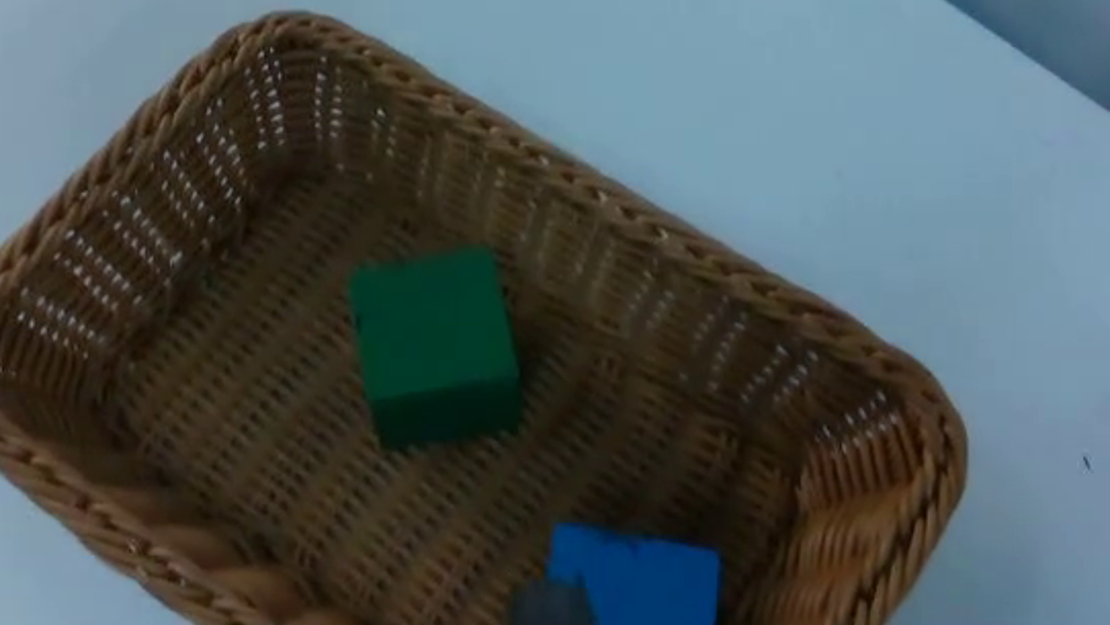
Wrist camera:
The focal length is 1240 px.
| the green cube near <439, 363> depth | 40 cm. |
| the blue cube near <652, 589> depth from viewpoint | 36 cm. |
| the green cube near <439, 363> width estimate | 5 cm. |
